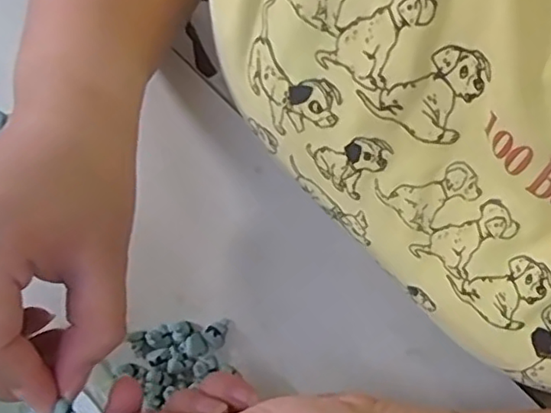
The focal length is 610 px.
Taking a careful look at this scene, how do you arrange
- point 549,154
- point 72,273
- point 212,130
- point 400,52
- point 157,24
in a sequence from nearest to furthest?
point 549,154 → point 400,52 → point 72,273 → point 157,24 → point 212,130

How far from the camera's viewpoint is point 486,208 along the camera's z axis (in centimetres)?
22.0

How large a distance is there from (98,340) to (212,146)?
140mm

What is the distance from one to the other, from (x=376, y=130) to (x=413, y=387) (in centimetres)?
14.0

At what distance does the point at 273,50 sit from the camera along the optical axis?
0.247m

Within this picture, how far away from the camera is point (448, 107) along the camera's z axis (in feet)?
0.706

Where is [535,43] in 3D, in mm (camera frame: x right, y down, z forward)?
(77, -49, 176)

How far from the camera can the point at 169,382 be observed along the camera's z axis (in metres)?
0.312

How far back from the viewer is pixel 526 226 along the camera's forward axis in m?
0.210

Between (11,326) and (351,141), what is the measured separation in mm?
136

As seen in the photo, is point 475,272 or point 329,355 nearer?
point 475,272

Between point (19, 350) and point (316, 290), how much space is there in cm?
15.4

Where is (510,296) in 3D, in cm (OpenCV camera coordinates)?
(9.0, 3.4, 22.1)

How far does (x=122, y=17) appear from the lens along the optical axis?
284mm

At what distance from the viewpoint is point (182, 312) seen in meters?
0.327

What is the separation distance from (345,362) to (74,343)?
13.8 cm

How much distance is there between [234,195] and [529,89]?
0.632 ft

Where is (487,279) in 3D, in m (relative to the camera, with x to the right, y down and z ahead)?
(0.083, 0.028, 0.227)

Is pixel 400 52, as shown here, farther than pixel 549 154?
Yes

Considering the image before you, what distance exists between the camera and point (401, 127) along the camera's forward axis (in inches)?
9.01

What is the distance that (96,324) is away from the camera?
0.236m

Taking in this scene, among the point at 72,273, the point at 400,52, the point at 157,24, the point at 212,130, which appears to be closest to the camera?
the point at 400,52

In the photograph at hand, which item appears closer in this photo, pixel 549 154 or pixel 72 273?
pixel 549 154
